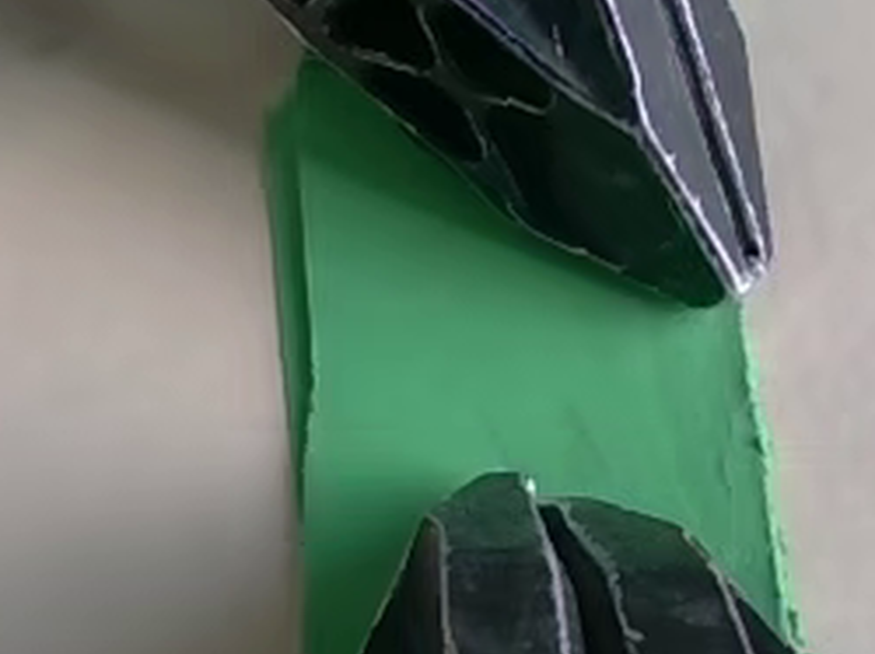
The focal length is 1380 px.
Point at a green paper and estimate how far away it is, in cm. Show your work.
Position in the image: (456, 354)
Opposite edges: (293, 400), (750, 366)
Span in pixels = sqrt((750 - 293)**2 + (400 - 366)**2) = 458 px
Physical span ~ 3.7 cm
Distance = focal length * physical span / span in pixels = 1380 * 3.7 / 458 = 11.1 cm
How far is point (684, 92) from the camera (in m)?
0.10
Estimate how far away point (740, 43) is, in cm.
11.1
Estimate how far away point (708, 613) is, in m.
0.08
